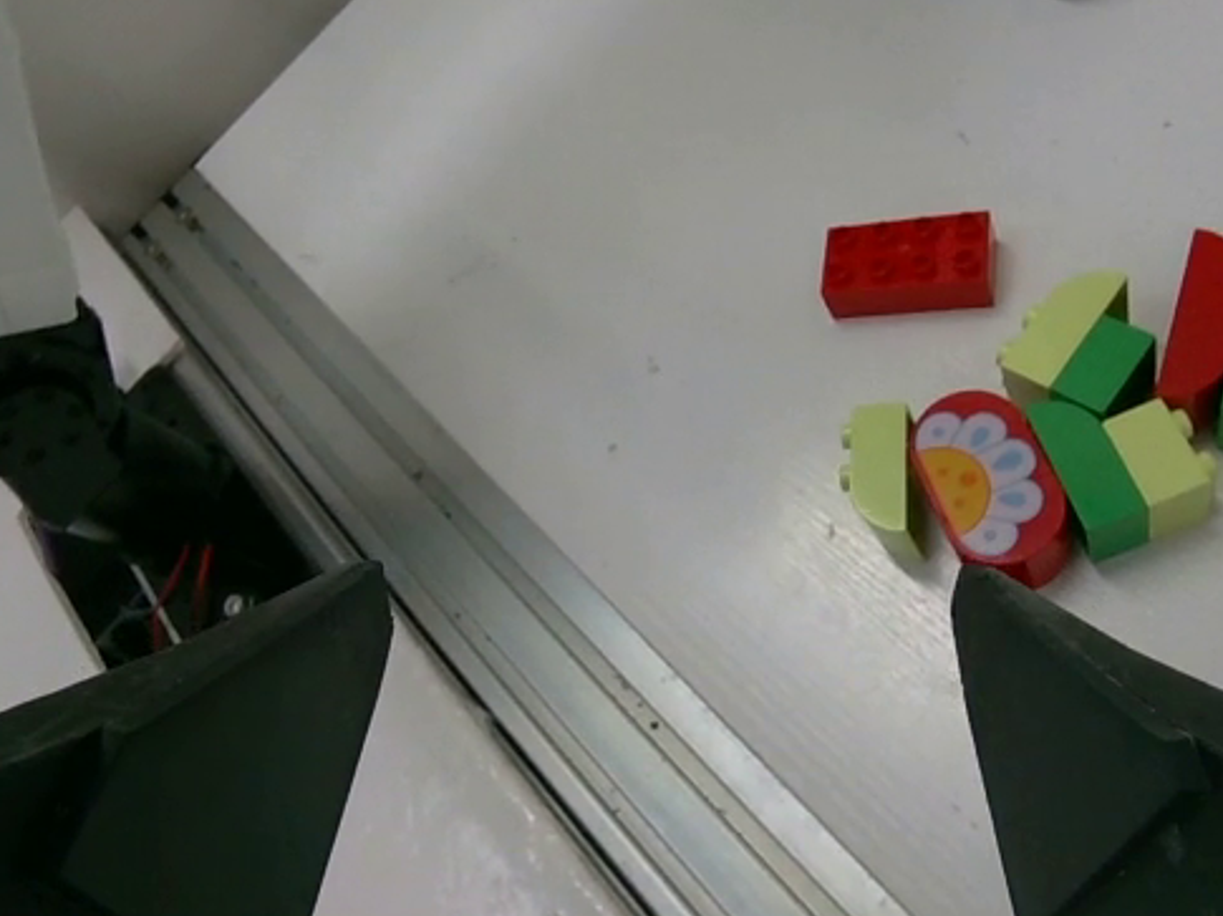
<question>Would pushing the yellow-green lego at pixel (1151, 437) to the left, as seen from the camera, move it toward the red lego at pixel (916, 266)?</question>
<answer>yes</answer>
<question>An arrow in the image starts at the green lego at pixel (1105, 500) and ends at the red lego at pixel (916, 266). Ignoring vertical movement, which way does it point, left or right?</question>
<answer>left</answer>
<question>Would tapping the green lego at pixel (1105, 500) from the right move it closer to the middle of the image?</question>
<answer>yes</answer>
